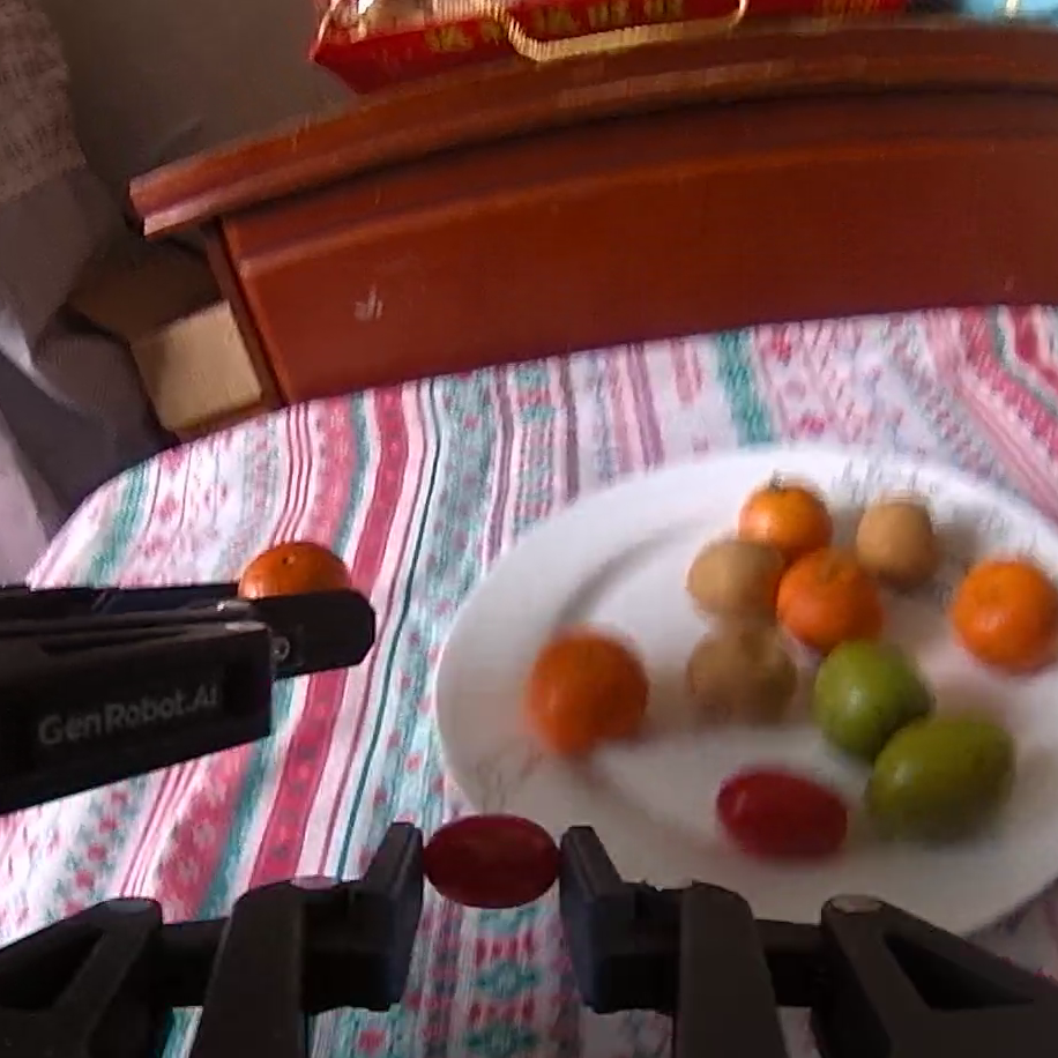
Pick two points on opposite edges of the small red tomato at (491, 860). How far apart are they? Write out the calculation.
Actual span ≈ 1.6 cm
Endpoints: (491, 816), (491, 909)
Apparent span = 909 - 816 = 93 px
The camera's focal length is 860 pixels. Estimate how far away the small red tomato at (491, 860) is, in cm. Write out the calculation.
Depth = focal length * actual span / apparent span = 860 * 1.6 / 93 = 14.8 cm
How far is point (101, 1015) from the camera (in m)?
0.064
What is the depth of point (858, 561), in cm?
22.4
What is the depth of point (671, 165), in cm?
32.9
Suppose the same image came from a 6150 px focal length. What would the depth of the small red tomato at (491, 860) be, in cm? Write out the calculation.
Depth = focal length * actual span / apparent span = 6150 * 1.6 / 93 = 105.8 cm
